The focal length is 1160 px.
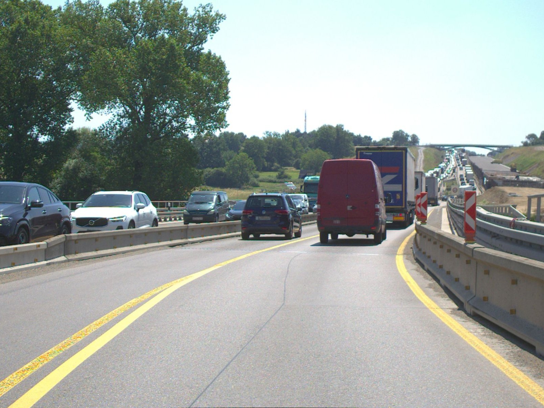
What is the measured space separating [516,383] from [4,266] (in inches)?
479

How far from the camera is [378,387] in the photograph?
29.6 feet

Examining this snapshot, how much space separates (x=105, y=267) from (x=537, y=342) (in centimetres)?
1356

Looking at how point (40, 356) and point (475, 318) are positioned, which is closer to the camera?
point (40, 356)

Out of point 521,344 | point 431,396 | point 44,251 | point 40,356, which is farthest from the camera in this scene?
point 44,251

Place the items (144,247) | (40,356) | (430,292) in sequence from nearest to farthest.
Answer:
1. (40,356)
2. (430,292)
3. (144,247)

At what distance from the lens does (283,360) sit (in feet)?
33.4

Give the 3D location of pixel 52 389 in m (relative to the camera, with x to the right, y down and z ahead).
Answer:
(-1.65, 1.39, 8.77)

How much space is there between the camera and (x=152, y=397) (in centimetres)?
843

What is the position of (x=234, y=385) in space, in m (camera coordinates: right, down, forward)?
(-0.29, 1.39, 9.01)

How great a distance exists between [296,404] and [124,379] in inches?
61.9

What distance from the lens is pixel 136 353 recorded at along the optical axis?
10.7 m

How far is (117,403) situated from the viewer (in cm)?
823

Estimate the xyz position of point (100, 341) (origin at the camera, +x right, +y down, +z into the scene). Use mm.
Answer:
(-1696, 1348, 11478)

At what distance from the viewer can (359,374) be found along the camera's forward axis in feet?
31.7

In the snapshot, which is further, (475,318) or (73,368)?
(475,318)

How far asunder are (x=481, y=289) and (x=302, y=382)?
20.6ft

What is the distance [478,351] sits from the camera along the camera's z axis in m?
11.1

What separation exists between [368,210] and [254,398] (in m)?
27.0

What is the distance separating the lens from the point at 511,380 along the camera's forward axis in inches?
373

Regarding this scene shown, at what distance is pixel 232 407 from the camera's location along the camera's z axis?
7926 mm

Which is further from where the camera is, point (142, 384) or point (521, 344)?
point (521, 344)

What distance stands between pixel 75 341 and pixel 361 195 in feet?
79.7
